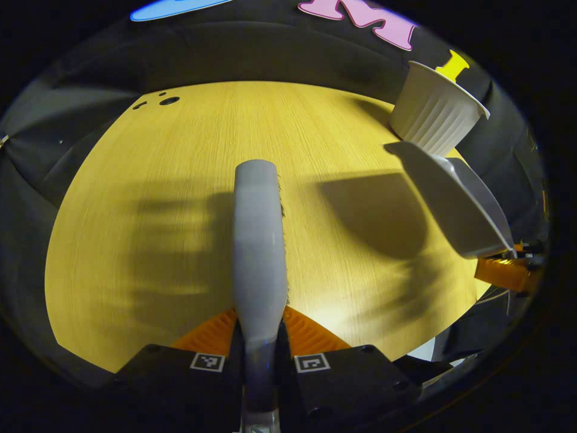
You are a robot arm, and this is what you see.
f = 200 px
Operator: Which one's nearer, point (368, 225) or the broom at (258, 240)?
Robot: The nearer to the camera, of point (368, 225) and the broom at (258, 240), is the broom at (258, 240).
Operator: Which one's nearer, point (219, 286) or point (283, 178)?
Robot: The nearer to the camera, of point (219, 286) and point (283, 178), is point (219, 286).
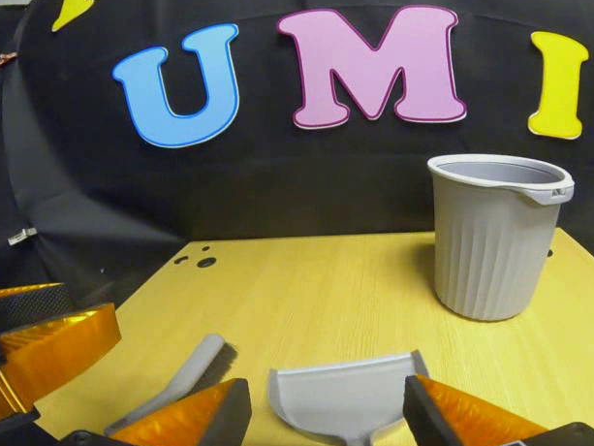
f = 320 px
Operator: Which one's nearer, point (305, 329) or the dustpan at (341, 399)?
Robot: The nearer to the camera, of point (305, 329) and the dustpan at (341, 399), is the dustpan at (341, 399).
Operator: Which one's nearer, point (375, 407) or point (435, 83)?
Robot: The nearer to the camera, of point (375, 407) and point (435, 83), is point (375, 407).
